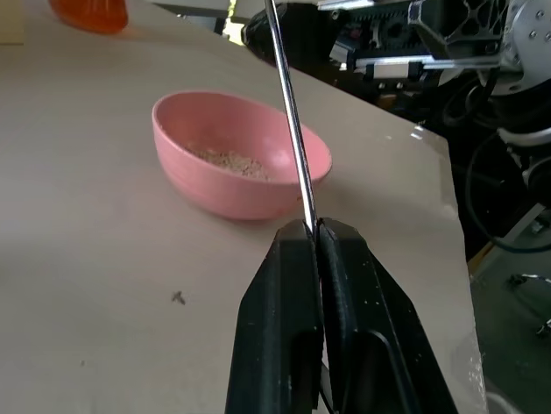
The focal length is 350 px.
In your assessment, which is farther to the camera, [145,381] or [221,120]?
[221,120]

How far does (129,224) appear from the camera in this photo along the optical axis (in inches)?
8.50

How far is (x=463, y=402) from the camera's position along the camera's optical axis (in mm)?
197

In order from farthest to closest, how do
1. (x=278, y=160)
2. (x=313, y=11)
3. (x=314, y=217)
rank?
1. (x=278, y=160)
2. (x=313, y=11)
3. (x=314, y=217)

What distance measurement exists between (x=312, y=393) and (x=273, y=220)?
20.7 cm

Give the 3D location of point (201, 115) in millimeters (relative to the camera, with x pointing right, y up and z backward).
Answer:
(-64, 79, -300)

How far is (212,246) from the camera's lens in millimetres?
223

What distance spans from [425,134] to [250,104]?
17.60 inches

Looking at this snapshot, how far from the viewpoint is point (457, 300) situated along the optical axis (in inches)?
10.57

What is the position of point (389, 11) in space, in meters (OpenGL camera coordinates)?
(0.051, 0.088, -0.155)

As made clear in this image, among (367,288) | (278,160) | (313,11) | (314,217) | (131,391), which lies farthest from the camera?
(278,160)

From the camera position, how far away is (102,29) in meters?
0.481

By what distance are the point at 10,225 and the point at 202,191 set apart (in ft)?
0.343

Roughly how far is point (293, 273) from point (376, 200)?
303mm

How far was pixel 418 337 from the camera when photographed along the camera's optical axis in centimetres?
6.1

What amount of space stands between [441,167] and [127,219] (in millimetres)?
453

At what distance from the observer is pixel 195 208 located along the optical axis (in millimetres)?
247

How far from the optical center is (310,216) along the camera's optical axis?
105 mm

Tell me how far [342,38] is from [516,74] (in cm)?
14.7

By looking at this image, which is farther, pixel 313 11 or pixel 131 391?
pixel 313 11

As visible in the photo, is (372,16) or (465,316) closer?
(372,16)

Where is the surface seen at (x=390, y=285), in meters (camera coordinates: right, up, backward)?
(0.023, -0.015, -0.068)

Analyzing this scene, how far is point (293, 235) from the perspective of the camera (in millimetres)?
80
